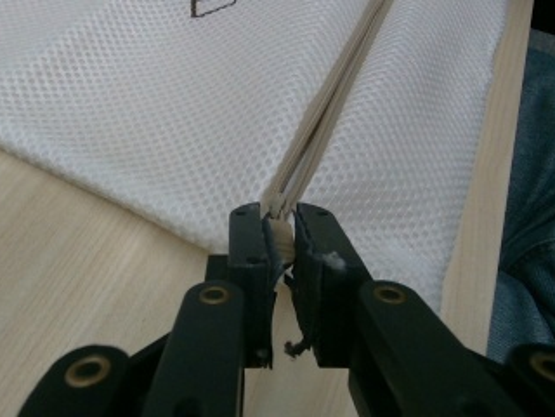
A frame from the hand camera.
| more remote of pixel (113,68) and pixel (304,275) | pixel (113,68) |
| pixel (45,256) compared to pixel (526,77), nearer | pixel (45,256) |
| sensor-to-pixel (139,169) distance (cm) | 16 |
